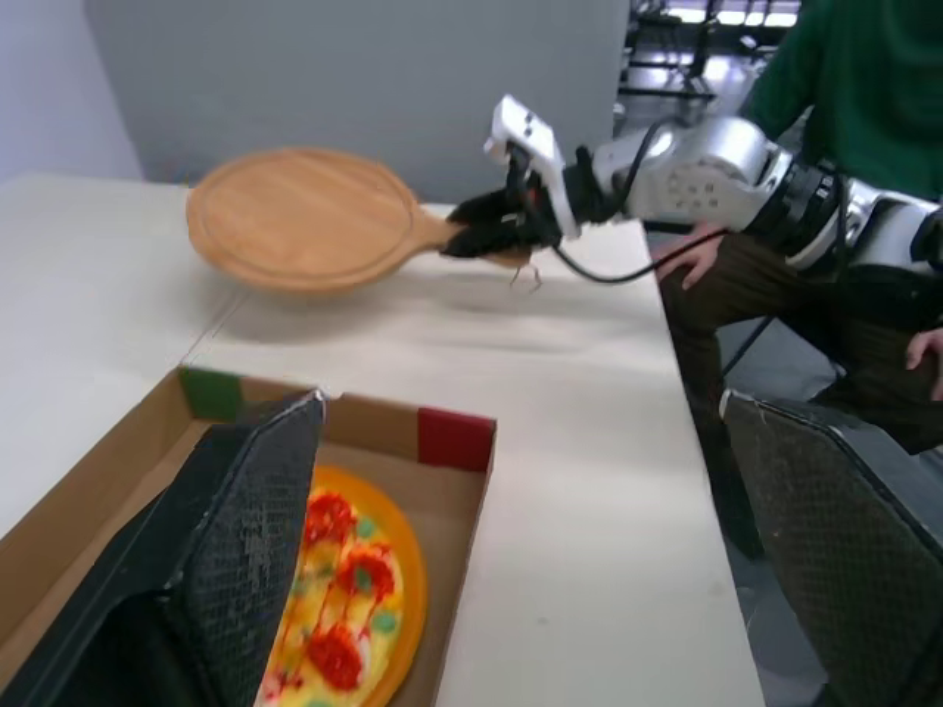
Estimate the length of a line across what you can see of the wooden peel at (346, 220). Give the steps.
Physical size: about 20.5 cm
Opposite edges: (189, 220), (445, 220)
Apparent size = 445 - 189 = 256 px
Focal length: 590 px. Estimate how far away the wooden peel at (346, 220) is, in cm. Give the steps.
Distance = focal length * physical size / apparent size = 590 * 20.5 / 256 = 47.2 cm
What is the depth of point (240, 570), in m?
0.067
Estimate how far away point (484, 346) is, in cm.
47.6
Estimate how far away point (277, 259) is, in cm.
45.5
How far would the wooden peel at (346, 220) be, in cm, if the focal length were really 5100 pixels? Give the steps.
Distance = focal length * physical size / apparent size = 5100 * 20.5 / 256 = 408.4 cm
